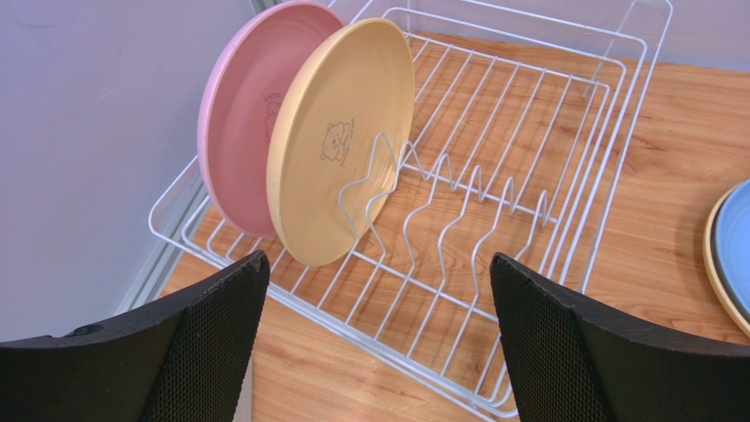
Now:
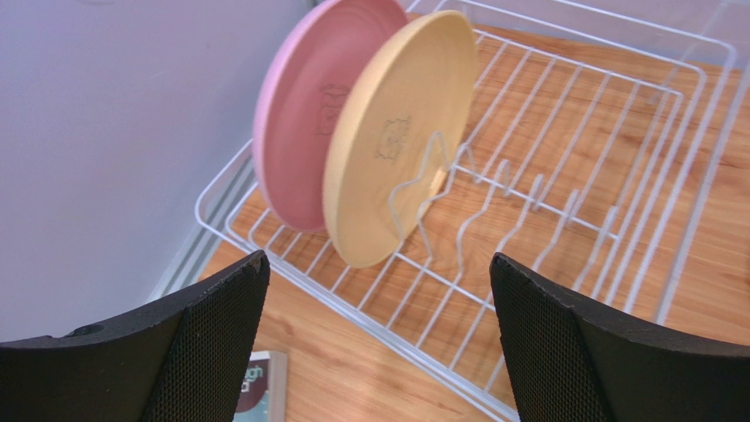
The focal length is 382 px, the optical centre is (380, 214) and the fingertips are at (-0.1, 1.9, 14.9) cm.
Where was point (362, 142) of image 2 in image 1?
[305, 144]
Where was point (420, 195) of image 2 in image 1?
[372, 194]
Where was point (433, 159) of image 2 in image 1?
[382, 159]
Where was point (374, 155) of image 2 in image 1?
[320, 157]
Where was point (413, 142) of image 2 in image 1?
[360, 144]
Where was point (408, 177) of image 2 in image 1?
[357, 177]
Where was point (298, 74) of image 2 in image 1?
[241, 83]
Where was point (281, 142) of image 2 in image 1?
[229, 151]
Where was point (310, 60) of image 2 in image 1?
[251, 70]
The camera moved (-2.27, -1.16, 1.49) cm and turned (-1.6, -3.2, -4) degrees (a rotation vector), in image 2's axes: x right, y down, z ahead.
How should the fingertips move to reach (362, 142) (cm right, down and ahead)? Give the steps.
Same point in image 1: (305, 144)
Lens distortion: small
Corrected for the turn = (305, 144) rotated by (1.6, 3.2, 4) degrees = (332, 129)
Shift in x = 332 - 362 = -30 px
Pixels from centre = 332 - 380 = -48 px
Depth = (focal length * move right - pixels from centre * move ahead) / shift = (382 * (-2.27) - (-48) * 1.49) / (-30) = (-867.14 - (-71.52)) / (-30) = -795.62 / (-30) = 26.5 cm
Right of the camera = (x - centre x) * depth / focal length = (362 - 380) * 26.5 / 382 = -1.2 cm
Down from the camera = (y - centre y) * depth / focal length = (142 - 214) * 26.5 / 382 = -5.0 cm
Offset = (right, down, depth) - fingertips = (-1.2, -5.0, 26.5) - (-0.1, 1.9, 14.9) = (-1.1, -6.9, 11.6) cm
Would closing now pinch that exact spot? no
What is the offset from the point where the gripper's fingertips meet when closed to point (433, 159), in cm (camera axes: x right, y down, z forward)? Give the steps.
Same point in image 1: (382, 159)
Lens distortion: small
Corrected for the turn = (382, 159) rotated by (1.6, 3.2, 4) degrees = (408, 149)
Shift in x = 408 - 433 = -25 px
Pixels from centre = 408 - 380 = 28 px
Depth = (focal length * move right - pixels from centre * move ahead) / shift = (382 * (-2.27) - 28 * 1.49) / (-25) = (-867.14 - 41.72) / (-25) = -908.86 / (-25) = 36.4 cm
Right of the camera = (x - centre x) * depth / focal length = (433 - 380) * 36.4 / 382 = 5.1 cm
Down from the camera = (y - centre y) * depth / focal length = (159 - 214) * 36.4 / 382 = -5.2 cm
Offset = (right, down, depth) - fingertips = (5.1, -5.2, 36.4) - (-0.1, 1.9, 14.9) = (5.2, -7.1, 21.5) cm
Would closing now pinch that exact spot? no
